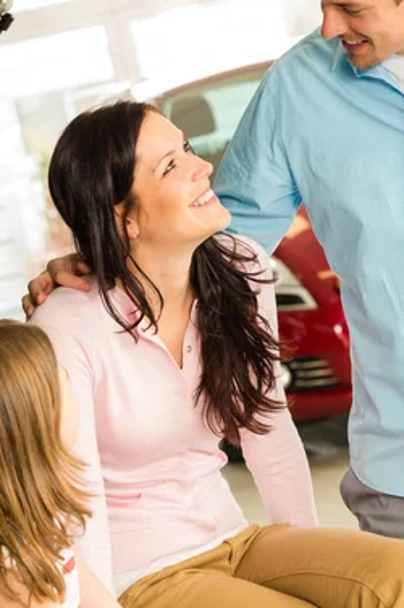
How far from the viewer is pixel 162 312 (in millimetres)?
1851

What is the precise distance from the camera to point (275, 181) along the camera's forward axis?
202 centimetres

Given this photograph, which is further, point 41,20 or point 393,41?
point 41,20

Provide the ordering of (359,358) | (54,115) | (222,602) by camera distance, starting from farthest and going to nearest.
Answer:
1. (54,115)
2. (359,358)
3. (222,602)

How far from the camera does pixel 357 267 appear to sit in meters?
1.90

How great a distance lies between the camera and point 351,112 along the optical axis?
1.93 m

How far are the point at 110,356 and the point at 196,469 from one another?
0.20 metres

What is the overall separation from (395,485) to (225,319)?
13.5 inches

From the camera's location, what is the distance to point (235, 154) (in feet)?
6.73

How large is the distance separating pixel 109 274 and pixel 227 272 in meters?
0.20

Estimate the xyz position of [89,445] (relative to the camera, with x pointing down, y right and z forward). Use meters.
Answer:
(0.18, -0.14, 1.65)

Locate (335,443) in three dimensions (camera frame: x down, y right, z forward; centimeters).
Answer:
(49, 47, 462)

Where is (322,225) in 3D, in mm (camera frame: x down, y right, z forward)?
(-118, 182, 1984)

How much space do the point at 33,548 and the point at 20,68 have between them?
5595 mm

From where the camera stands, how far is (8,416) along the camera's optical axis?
4.65 ft

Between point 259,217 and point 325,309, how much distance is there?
2.06 metres

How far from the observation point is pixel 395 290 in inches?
73.6

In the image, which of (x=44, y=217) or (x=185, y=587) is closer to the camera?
(x=185, y=587)

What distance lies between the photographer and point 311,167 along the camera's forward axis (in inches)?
77.1

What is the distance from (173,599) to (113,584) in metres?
0.09

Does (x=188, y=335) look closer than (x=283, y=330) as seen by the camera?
Yes

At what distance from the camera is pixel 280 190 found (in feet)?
6.65

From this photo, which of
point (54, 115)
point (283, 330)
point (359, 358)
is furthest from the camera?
point (54, 115)
